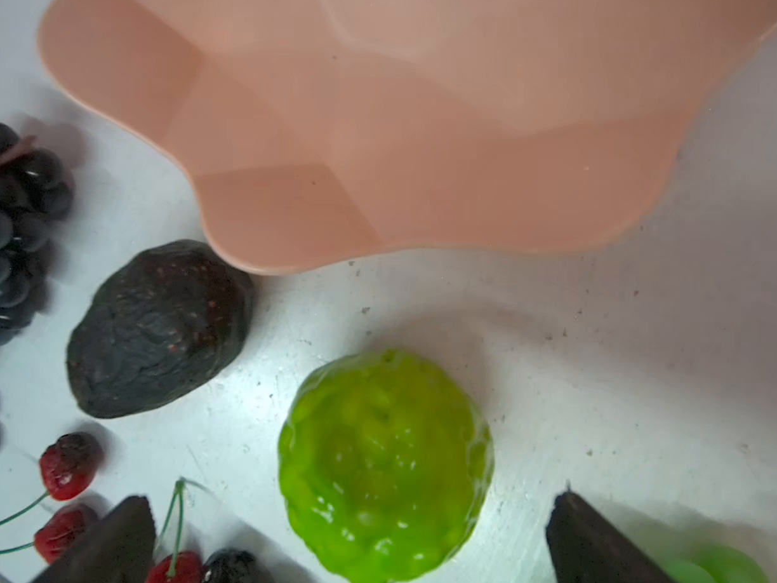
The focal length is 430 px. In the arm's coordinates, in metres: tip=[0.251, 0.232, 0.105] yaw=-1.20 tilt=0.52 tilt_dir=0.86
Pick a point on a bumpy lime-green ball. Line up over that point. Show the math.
Bumpy lime-green ball: at (385, 446)
Spot straight below the gripper: (375, 458)
Gap right in the image ≈ 0.002 m
Gap up in the image ≈ 0.002 m
Image right, in the arm's axes = (cos(yaw), sin(yaw)) = (cos(-1.20), sin(-1.20)) = (0.362, -0.932)
Image up, in the arm's axes = (-sin(yaw), cos(yaw)) = (0.932, 0.362)
Move = gap right × image right + gap up × image up = 0.002 × (0.362, -0.932) + 0.002 × (0.932, 0.362) = (0.003, -0.001) m
Target = tip + move = (0.251, 0.232) + (0.003, -0.001) = (0.254, 0.231) m
Distance to move = √(0.003² + (-0.001)²) = 0.003 m
Lined up before moving (within 0.02 m)? 0.003 < 0.02, so yes
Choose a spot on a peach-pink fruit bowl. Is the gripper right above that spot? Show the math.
Peach-pink fruit bowl: at (398, 71)
Spot straight below the gripper: (375, 458)
Gap right in the image ≈ -0.001 m
Gap up in the image ≈ 0.126 m
Image right, in the arm's axes = (cos(yaw), sin(yaw)) = (cos(-1.20), sin(-1.20)) = (0.362, -0.932)
Image up, in the arm's axes = (-sin(yaw), cos(yaw)) = (0.932, 0.362)
Move = gap right × image right + gap up × image up = -0.001 × (0.362, -0.932) + 0.126 × (0.932, 0.362) = (0.117, 0.047) m
Target = tip + move = (0.251, 0.232) + (0.117, 0.047) = (0.368, 0.279) m
Distance to move = √(0.117² + 0.047²) = 0.126 m
Lined up (within 0.02 m)? 0.126 ≥ 0.02, so no
